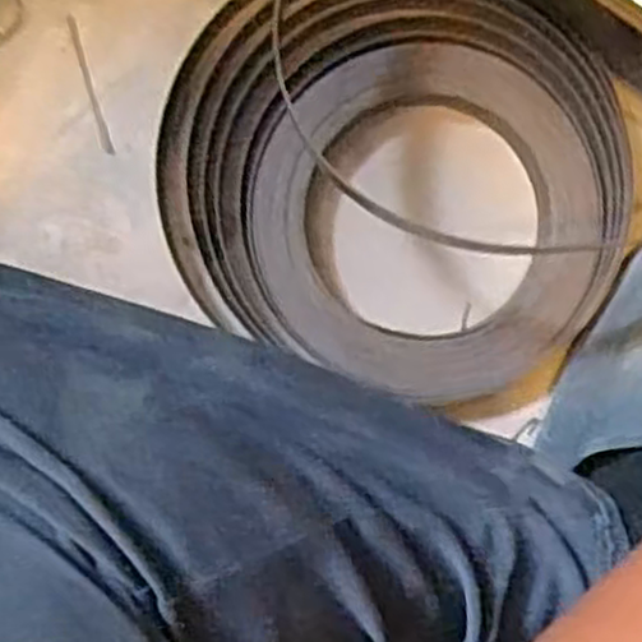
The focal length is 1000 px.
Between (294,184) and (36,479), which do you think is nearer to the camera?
(36,479)

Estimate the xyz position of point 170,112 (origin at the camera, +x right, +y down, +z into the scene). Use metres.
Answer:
(-0.078, -0.108, 0.521)

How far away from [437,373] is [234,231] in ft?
0.43

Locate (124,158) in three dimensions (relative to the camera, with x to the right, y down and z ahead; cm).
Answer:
(-10.7, -8.8, 54.8)

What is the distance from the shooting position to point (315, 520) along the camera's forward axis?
0.990 feet

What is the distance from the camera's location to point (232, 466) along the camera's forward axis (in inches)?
11.26

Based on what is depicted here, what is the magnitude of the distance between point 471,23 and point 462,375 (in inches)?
7.28

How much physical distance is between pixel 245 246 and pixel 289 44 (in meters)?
0.11

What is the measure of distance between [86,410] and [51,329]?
0.03 metres

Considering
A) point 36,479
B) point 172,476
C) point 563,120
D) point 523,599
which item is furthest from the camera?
point 563,120

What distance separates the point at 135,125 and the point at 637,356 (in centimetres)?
29.4

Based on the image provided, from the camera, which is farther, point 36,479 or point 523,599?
point 523,599

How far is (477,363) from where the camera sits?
52.8 centimetres

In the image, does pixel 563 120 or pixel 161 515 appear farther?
pixel 563 120

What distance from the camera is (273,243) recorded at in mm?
518

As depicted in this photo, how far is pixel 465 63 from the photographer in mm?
517

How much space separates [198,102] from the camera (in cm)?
52.1

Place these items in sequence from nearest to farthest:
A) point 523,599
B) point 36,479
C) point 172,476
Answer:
point 36,479, point 172,476, point 523,599

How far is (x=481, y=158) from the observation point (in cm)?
54.7

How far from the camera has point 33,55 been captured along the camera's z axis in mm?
545

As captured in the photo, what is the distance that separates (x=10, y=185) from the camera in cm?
53.7

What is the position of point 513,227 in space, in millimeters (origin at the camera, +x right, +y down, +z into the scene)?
(107, -52, 548)

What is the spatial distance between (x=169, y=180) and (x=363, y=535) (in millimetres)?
262
